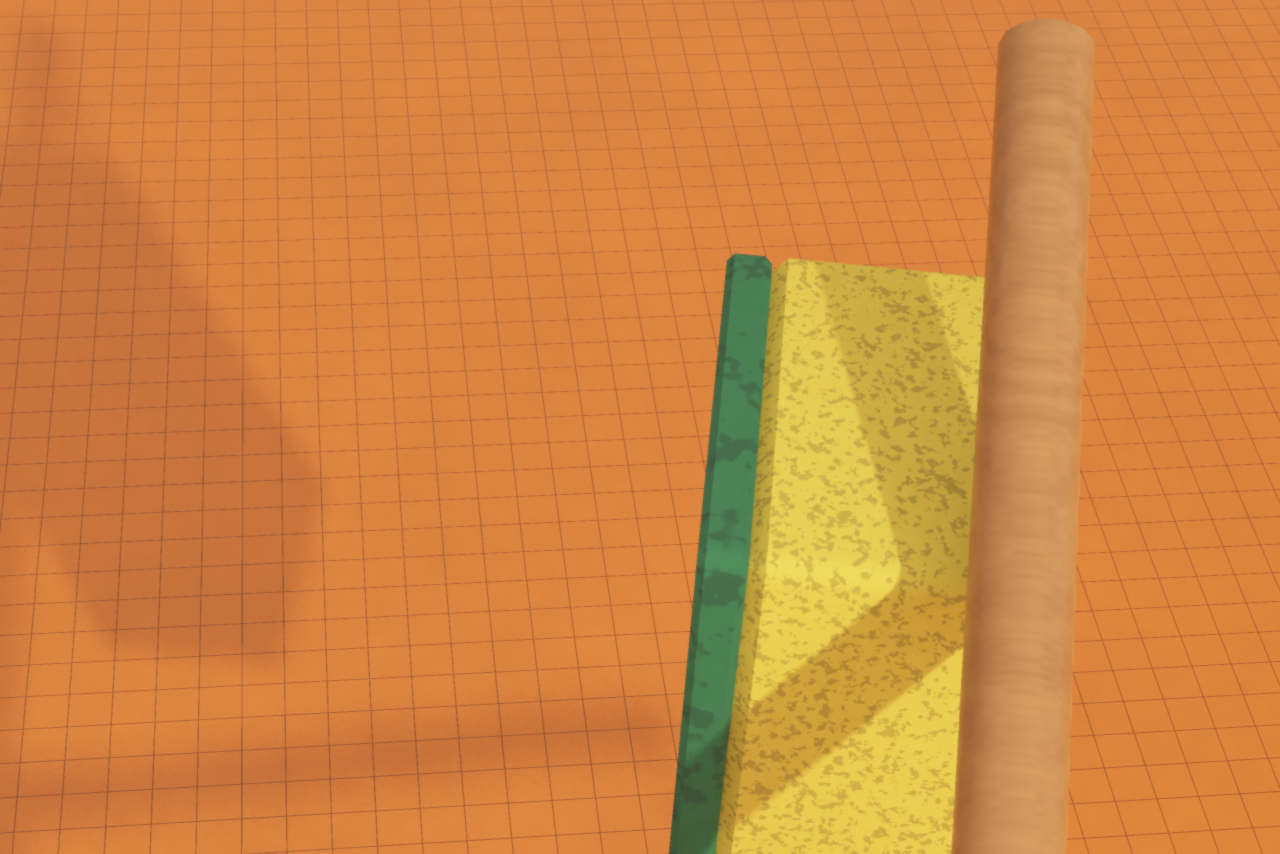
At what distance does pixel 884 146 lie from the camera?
0.77 m

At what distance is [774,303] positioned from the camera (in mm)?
316

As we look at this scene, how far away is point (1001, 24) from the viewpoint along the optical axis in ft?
2.70

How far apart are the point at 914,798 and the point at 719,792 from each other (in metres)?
0.02

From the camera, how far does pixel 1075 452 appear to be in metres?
0.28

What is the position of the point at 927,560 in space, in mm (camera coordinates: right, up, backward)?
(33, -15, -281)

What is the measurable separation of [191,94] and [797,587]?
528mm

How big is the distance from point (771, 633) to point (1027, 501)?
0.04m

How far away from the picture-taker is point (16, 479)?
0.64m

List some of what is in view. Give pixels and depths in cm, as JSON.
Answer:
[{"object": "sponge", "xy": [831, 563], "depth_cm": 28.0}]

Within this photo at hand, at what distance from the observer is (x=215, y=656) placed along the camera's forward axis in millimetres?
597

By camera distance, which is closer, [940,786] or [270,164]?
[940,786]

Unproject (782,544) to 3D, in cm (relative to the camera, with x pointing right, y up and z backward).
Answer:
(1.6, -1.3, -28.2)

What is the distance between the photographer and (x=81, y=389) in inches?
26.21

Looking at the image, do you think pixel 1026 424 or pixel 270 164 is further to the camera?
pixel 270 164

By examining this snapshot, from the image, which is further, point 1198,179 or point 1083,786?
point 1198,179

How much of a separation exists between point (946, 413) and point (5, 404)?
1.363ft

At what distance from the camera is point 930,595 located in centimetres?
28.0
